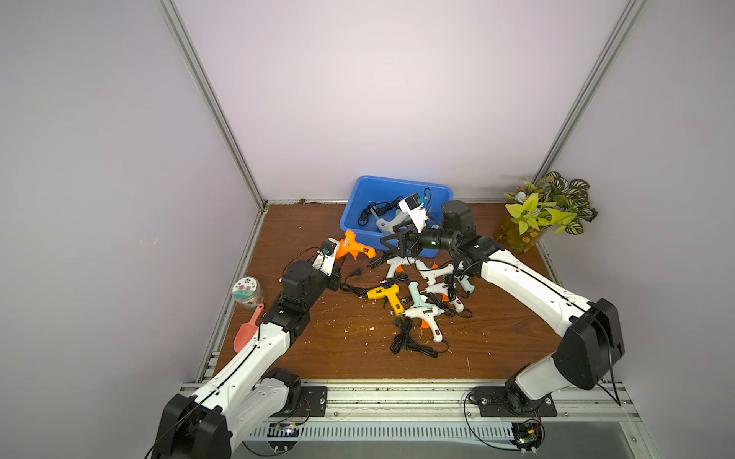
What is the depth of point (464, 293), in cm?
94.8
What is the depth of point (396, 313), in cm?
89.7
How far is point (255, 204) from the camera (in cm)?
125.1
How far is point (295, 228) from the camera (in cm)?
116.8
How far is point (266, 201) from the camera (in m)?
1.289
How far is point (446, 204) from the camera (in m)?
0.629
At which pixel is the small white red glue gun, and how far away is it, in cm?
(442, 289), 94.1 cm
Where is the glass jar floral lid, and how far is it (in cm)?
(247, 290), 88.1 cm
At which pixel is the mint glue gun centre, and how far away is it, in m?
(417, 301), 0.913 m
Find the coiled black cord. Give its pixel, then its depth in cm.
(405, 323), 87.0 cm
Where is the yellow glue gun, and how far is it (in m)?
(391, 291), 0.942 m
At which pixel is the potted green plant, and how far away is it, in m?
(539, 207), 0.955 m
